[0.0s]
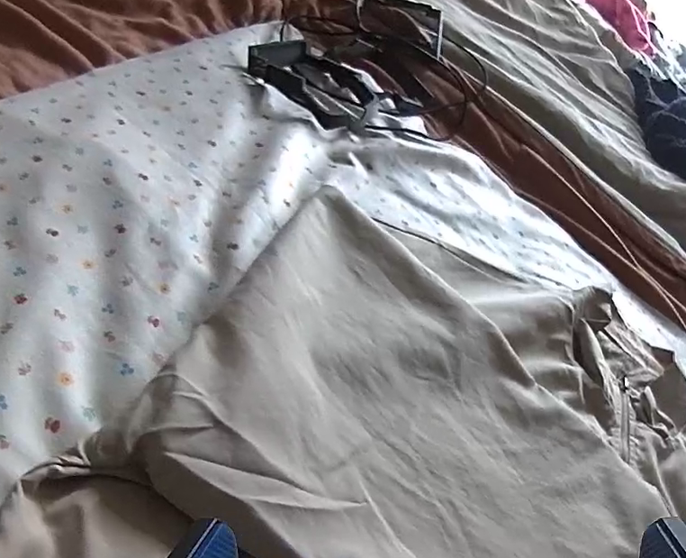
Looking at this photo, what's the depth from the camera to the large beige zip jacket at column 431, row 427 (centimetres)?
32.1
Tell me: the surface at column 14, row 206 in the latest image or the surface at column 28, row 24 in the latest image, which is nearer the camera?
surface at column 14, row 206 in the latest image
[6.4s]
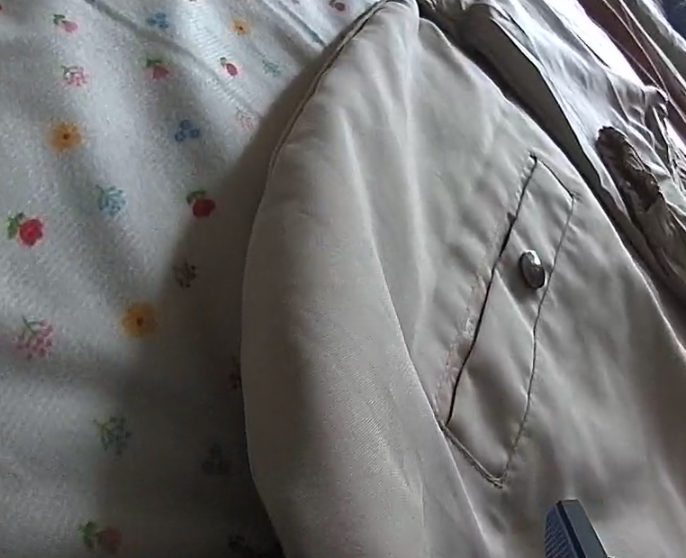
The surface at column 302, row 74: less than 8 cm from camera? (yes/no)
no
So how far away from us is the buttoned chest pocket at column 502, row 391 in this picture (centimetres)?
15.7
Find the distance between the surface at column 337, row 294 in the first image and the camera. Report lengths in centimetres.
35.9
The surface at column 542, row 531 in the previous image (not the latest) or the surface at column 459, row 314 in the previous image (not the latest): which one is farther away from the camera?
surface at column 459, row 314 in the previous image (not the latest)
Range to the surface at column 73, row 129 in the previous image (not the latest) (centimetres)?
34.5
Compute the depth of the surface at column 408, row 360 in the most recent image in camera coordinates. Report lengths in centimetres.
11.4
